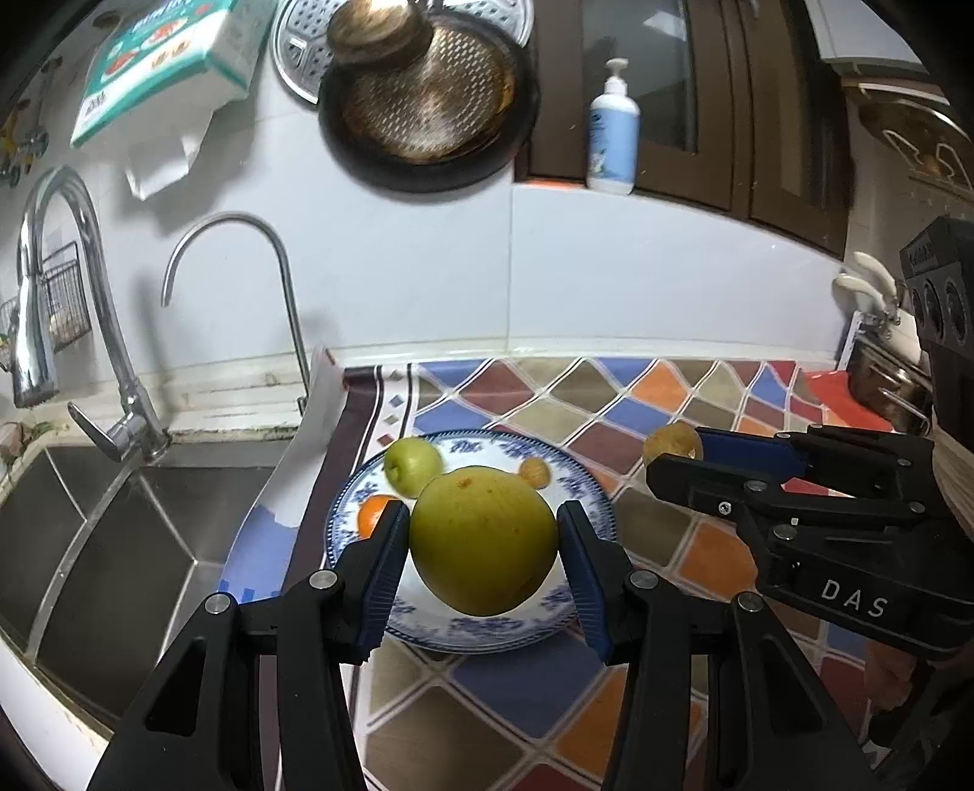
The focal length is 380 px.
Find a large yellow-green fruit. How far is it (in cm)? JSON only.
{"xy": [485, 537], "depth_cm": 9.9}
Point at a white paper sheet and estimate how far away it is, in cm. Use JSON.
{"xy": [297, 462], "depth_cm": 31.0}
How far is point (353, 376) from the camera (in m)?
0.422
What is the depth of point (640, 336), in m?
0.470
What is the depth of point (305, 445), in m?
0.321
